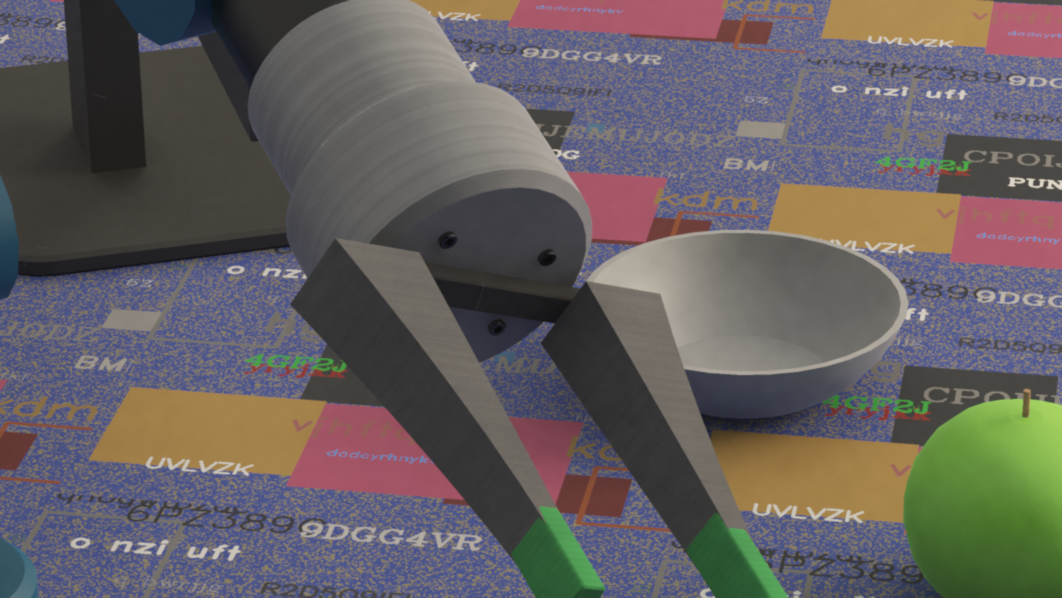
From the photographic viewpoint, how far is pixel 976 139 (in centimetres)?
169.3

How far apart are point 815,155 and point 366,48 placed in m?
0.749

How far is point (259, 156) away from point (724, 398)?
33.2 cm

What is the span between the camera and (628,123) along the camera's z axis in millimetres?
1714

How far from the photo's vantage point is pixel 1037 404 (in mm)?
1297

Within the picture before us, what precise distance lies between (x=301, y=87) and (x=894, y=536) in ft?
1.573

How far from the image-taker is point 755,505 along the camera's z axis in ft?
4.549

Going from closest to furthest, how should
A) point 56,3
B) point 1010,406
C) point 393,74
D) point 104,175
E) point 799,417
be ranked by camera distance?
point 393,74, point 1010,406, point 799,417, point 104,175, point 56,3

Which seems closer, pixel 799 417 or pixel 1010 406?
pixel 1010 406

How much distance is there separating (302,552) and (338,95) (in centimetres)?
44.2

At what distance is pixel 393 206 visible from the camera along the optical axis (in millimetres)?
910

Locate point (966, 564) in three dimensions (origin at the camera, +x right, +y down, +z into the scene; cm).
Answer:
(15.2, 9.3, 127.3)

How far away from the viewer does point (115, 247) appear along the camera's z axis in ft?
5.167

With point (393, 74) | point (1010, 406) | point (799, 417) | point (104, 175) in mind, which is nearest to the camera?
point (393, 74)

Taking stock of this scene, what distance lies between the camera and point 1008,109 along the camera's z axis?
5.656 ft

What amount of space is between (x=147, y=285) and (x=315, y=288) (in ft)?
2.227

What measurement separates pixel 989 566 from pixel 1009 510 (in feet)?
0.071

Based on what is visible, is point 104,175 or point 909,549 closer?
point 909,549

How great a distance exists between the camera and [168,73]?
1749mm

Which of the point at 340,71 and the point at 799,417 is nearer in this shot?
the point at 340,71

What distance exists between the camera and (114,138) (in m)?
1.641

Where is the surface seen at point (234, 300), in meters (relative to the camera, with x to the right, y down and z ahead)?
(-0.126, 0.001, 1.549)

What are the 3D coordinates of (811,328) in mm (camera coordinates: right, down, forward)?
(115, 12, 1499)
